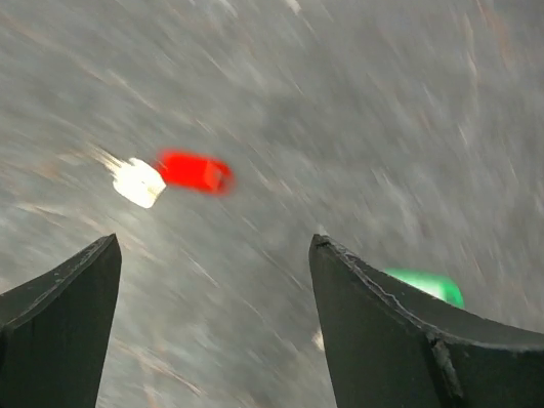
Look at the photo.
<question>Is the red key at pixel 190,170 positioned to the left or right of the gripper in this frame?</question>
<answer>left</answer>
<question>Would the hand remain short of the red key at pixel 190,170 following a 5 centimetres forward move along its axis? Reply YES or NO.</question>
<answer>YES.</answer>
